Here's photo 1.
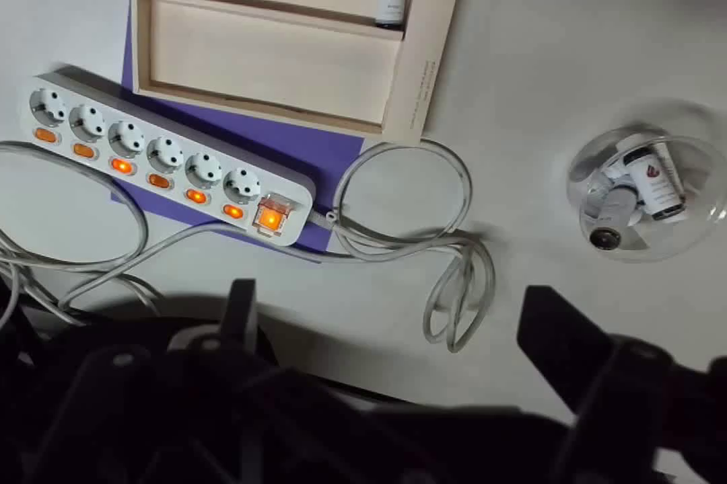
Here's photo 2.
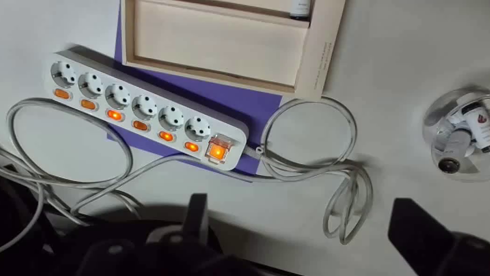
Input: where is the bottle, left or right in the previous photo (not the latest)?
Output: right
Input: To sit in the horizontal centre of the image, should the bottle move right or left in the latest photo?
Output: left
